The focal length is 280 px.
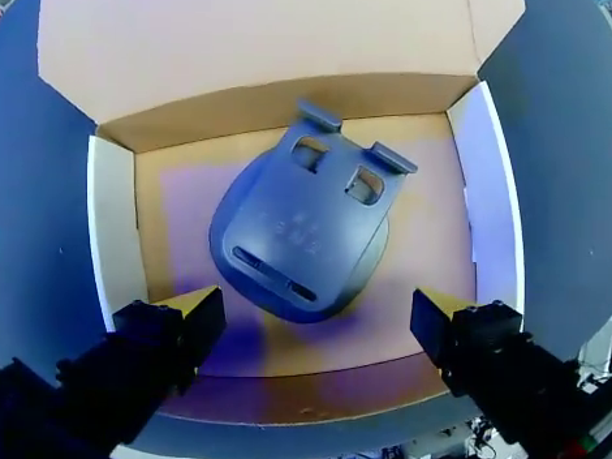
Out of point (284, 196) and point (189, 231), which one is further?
point (189, 231)

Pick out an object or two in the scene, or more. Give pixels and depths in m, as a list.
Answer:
- box walls [111,236]: 0.118 m
- stand [301,234]: 0.111 m

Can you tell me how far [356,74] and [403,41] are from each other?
0.025 meters

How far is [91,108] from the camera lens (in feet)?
0.294

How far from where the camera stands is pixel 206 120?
0.116 meters

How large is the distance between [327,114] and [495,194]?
8.4cm

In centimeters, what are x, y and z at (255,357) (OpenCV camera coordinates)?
(-2.8, 7.1, 13.8)

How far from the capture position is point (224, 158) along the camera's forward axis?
5.31 inches

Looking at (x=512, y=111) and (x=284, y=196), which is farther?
(x=512, y=111)

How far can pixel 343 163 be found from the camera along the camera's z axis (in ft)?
0.364

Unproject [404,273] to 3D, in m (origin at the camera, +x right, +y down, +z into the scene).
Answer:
(0.050, 0.024, 0.135)

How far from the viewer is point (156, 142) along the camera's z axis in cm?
12.6

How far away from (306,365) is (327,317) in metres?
0.033

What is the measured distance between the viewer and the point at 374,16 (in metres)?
0.080

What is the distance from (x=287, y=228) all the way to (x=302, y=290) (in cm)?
2.7

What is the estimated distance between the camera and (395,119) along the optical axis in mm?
133

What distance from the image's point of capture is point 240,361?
0.138 meters
